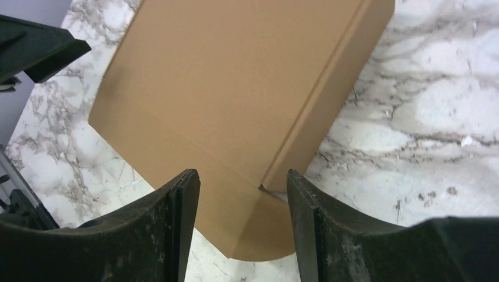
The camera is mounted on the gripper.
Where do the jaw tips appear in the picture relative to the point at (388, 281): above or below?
Above.
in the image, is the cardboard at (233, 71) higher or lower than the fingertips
Higher.
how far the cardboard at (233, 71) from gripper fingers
10.0 centimetres.
